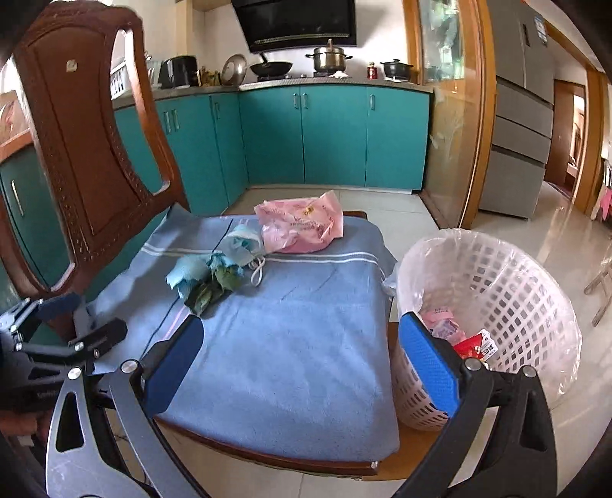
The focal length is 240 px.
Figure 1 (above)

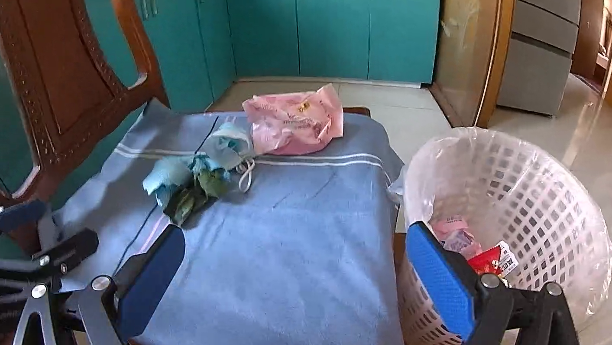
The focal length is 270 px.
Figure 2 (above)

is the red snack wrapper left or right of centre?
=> right
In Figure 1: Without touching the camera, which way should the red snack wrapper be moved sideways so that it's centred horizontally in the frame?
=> left
